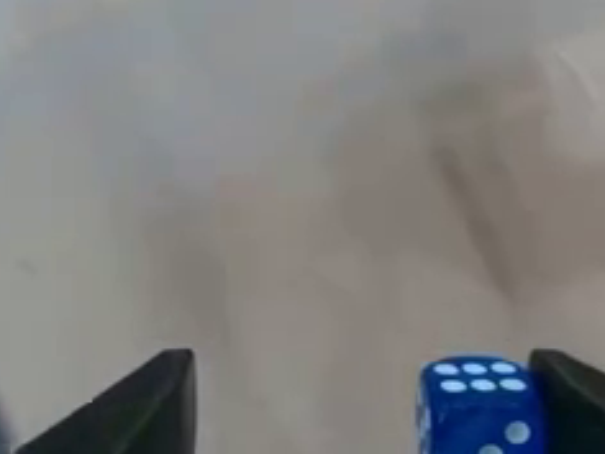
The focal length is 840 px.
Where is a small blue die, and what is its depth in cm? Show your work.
Pixel: (478, 401)
Opposite edges: (419, 429), (542, 429)
Apparent size = 542 - 419 = 123 px
Physical size: about 1.5 cm
Distance from the camera = focal length * physical size / apparent size = 840 * 1.5 / 123 = 10.2 cm
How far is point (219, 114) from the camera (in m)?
0.252
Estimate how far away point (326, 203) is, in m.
0.249
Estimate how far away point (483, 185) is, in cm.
23.8
